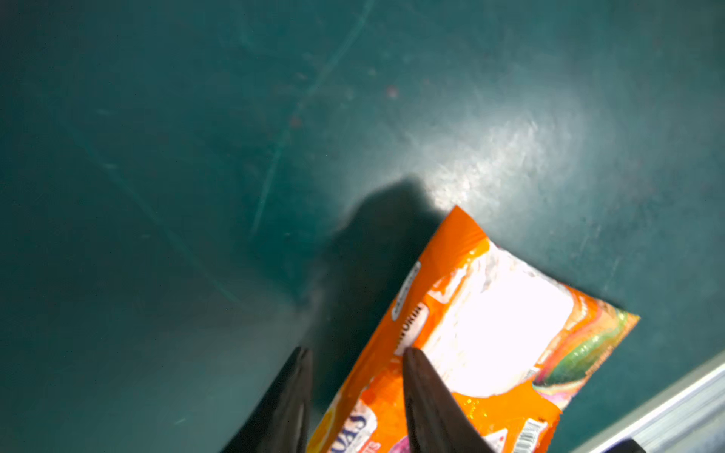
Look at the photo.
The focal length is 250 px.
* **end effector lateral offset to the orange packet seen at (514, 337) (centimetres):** 7.1 to the right
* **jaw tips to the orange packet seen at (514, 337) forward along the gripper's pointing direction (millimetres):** 18
